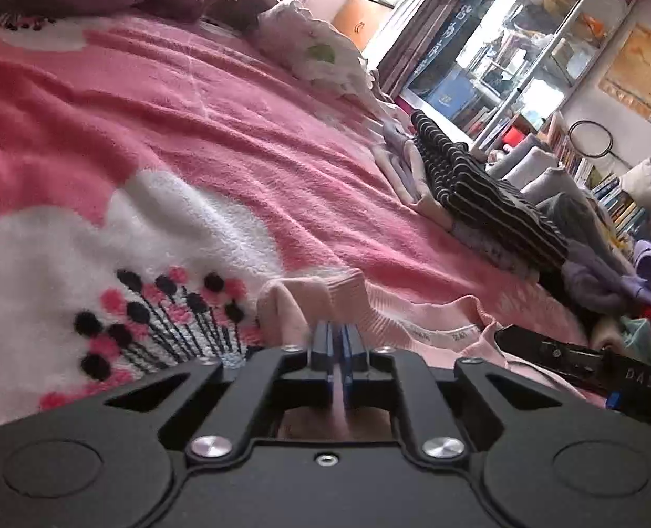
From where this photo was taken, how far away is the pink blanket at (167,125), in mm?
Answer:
Maybe 221 millimeters.
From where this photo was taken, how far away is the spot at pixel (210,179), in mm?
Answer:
Maybe 205 millimeters.
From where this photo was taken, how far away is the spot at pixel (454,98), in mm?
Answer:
Maybe 1800 millimeters.
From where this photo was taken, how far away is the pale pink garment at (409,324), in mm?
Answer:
Maybe 202 millimeters.
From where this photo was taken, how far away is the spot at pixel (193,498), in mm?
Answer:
Maybe 49 millimeters.
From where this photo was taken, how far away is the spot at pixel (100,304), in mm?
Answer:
Maybe 115 millimeters.
